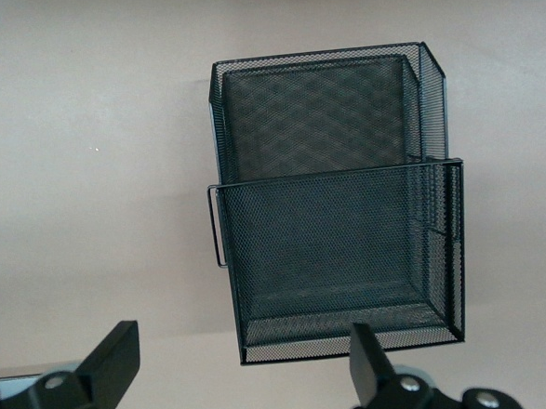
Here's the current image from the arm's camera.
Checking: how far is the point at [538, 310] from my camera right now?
The depth is 0.540 meters.
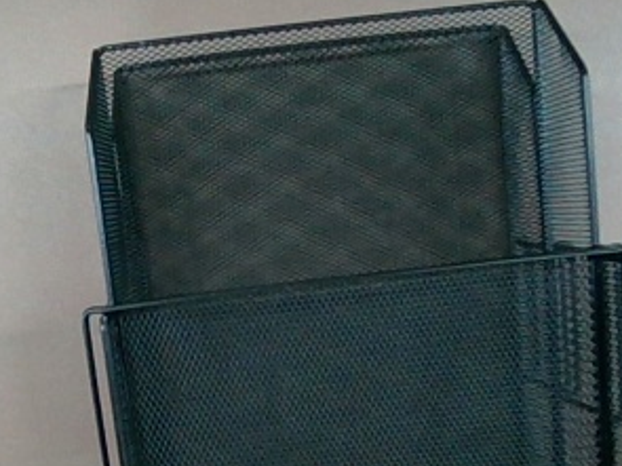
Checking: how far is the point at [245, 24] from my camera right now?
The depth is 0.520 meters.
